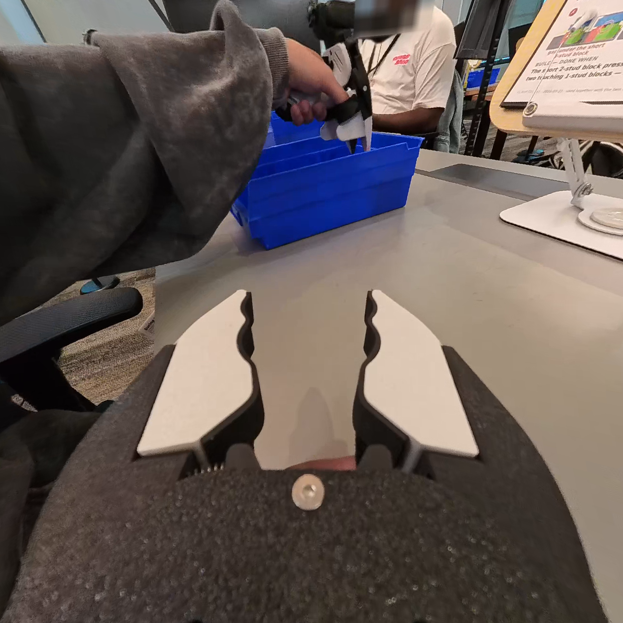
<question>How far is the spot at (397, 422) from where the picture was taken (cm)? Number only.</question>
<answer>6.6</answer>
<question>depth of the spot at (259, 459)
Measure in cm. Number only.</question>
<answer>17.4</answer>
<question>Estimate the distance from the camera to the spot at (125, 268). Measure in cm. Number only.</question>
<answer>30.1</answer>
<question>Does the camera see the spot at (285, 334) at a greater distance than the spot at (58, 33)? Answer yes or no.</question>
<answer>No.</answer>
